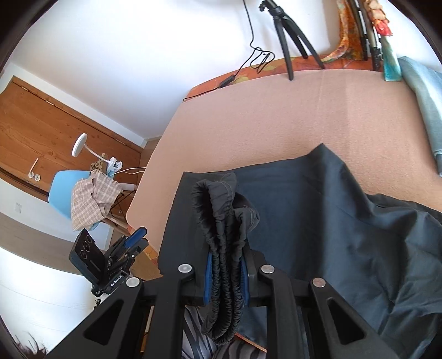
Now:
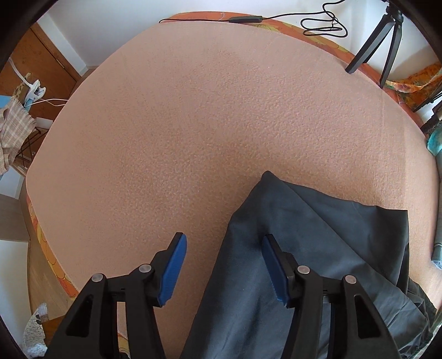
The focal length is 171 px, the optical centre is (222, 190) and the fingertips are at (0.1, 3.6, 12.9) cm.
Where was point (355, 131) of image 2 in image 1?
[291, 120]
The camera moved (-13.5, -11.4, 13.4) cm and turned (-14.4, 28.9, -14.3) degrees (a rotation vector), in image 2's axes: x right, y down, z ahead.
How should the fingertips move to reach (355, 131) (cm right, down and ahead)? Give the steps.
Match in image 1: (291, 120)
Lens distortion: too large to triangulate
Depth ~ 14.8 cm
Right of the camera ~ 15.8 cm
Down from the camera ~ -6.9 cm
Offset = (right, down, depth) - fingertips = (15.8, -6.9, 14.8) - (0.1, 3.6, 12.9) = (15.7, -10.5, 1.9) cm
Would closing now pinch that exact spot? no
